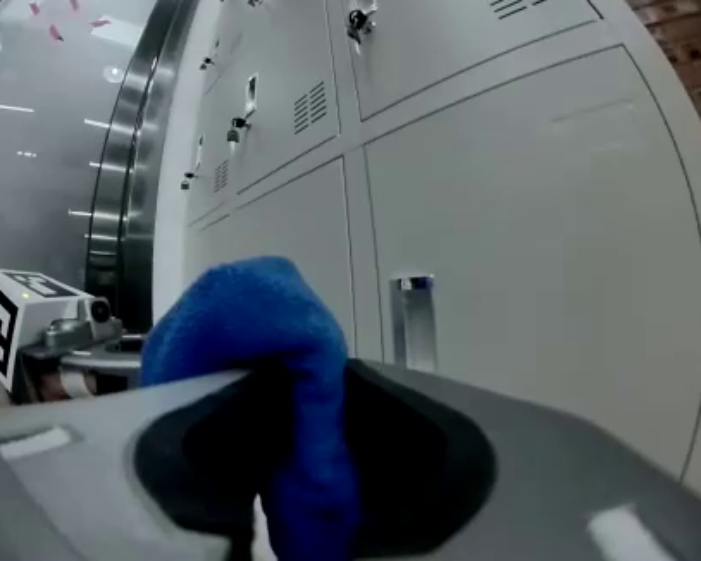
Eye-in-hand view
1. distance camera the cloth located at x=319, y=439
9.5 cm
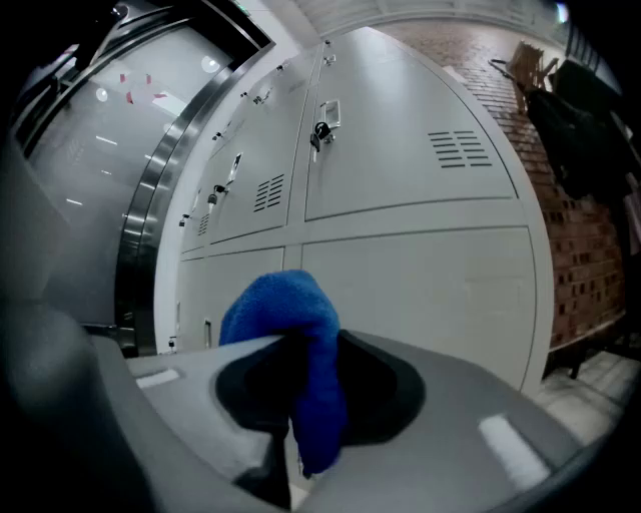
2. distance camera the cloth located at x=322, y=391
8.7 cm
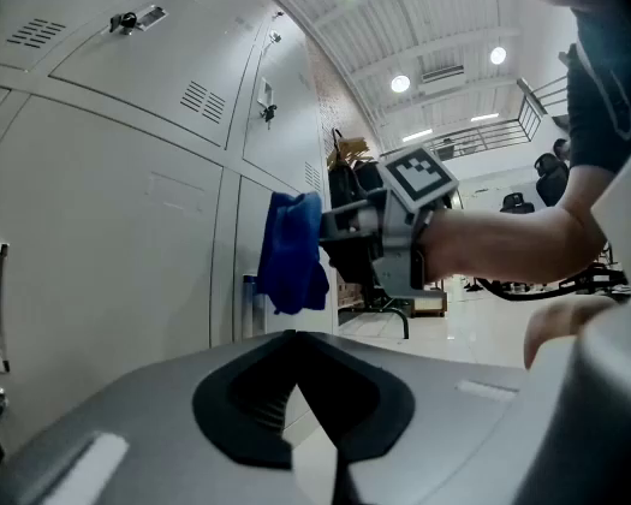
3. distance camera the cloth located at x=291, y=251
18.6 cm
